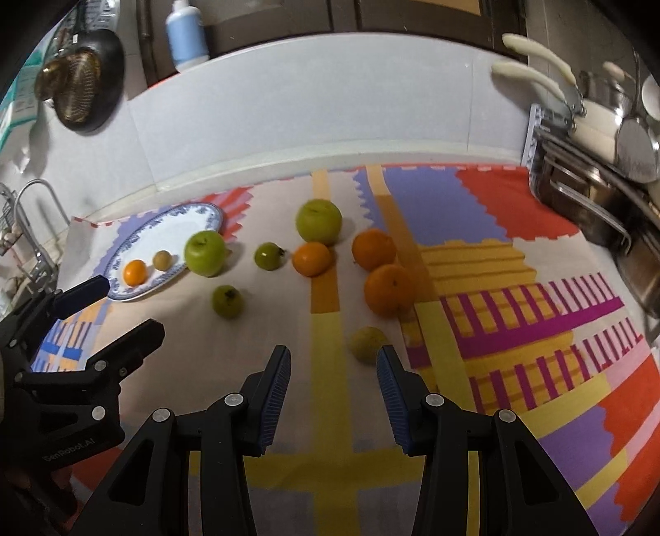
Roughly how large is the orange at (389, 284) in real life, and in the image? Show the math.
Physical span: about 4.0 cm
Endpoints: (389, 264), (389, 316)
Span in pixels = 316 - 264 = 52 px
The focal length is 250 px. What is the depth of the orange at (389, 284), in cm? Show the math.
Depth = focal length * physical span / span in pixels = 250 * 4.0 / 52 = 19.2 cm
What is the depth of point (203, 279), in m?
0.256
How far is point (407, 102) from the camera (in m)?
0.311
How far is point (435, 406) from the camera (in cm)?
6.8
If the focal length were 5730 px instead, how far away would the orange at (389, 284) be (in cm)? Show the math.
Depth = focal length * physical span / span in pixels = 5730 * 4.0 / 52 = 440.8 cm
